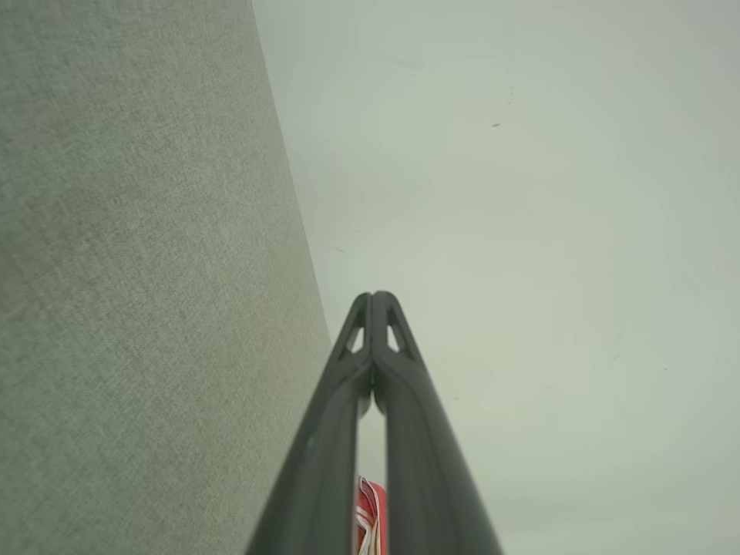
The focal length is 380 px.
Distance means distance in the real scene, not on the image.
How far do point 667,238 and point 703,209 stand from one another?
53 millimetres

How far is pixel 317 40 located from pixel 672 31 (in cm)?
39.7

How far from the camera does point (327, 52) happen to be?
0.450 metres

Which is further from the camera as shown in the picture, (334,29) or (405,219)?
(405,219)

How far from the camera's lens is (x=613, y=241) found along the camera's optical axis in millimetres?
506

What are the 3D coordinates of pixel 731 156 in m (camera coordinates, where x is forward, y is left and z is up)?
(0.447, -0.447, 0.151)

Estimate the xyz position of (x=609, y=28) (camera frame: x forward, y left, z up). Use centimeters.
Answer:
(40.9, -26.4, 27.6)

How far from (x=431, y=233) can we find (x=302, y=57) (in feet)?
0.897

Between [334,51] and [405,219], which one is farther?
[405,219]

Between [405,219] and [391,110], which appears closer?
[391,110]

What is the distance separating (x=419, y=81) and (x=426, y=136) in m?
0.063

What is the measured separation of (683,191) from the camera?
1.539 ft

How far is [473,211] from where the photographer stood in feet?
1.668

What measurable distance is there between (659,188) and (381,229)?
36.1 cm

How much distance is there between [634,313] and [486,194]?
0.961ft

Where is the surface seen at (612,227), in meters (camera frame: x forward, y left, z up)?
(0.497, -0.325, 0.068)

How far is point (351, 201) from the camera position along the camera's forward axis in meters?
0.518

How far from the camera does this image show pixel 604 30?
16.17 inches

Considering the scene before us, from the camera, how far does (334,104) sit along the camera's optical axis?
1.547 ft

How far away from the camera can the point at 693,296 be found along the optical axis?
527mm

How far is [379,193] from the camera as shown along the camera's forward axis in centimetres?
50.9
